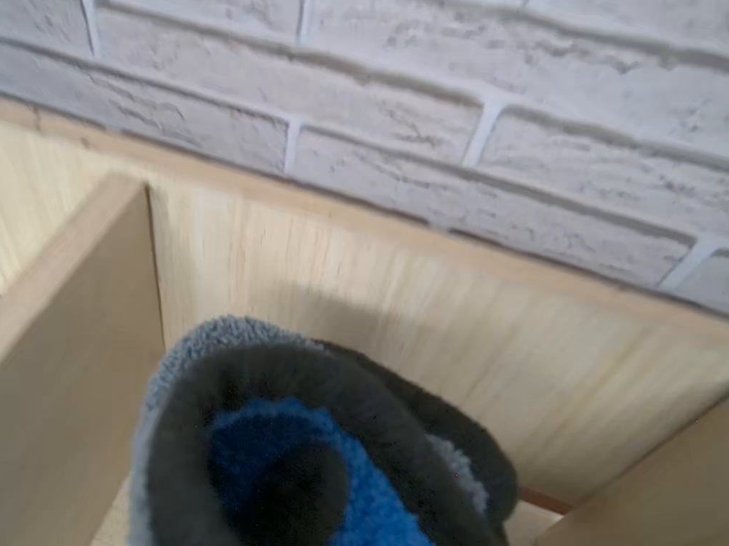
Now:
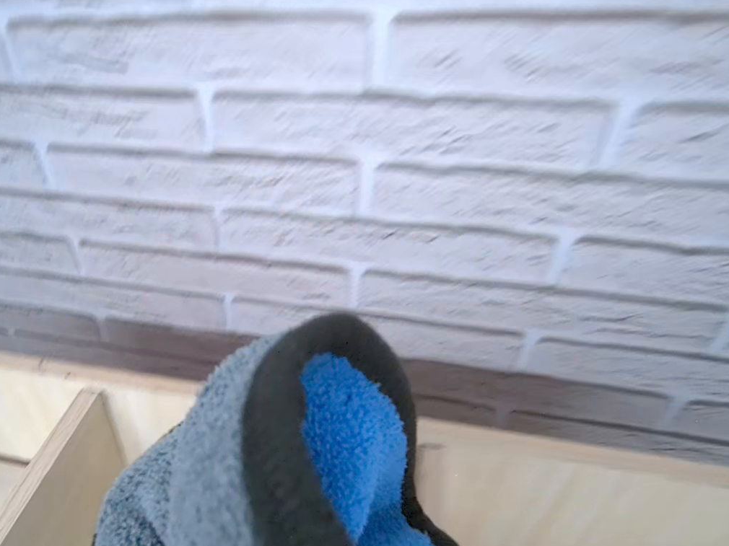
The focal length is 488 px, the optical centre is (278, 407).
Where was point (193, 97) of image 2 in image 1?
out of view
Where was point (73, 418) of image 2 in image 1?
[91, 223]
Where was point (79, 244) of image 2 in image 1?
[93, 5]
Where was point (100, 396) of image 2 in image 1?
[144, 192]
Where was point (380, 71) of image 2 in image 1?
out of view
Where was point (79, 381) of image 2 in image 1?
[105, 159]
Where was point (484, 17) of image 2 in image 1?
out of view
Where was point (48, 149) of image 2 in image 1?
out of view
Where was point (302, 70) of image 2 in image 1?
out of view
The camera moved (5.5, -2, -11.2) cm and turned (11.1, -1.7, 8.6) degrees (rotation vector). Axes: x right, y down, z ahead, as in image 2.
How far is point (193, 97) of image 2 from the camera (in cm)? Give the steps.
Match in image 1: out of view, so can't triangulate
Estimated depth ≈ 39.6 cm
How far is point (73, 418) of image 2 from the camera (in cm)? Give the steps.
Match in image 1: (91, 223)
Lens distortion: small, but non-square pixels can throw off triangulation
Estimated depth ≈ 25.7 cm
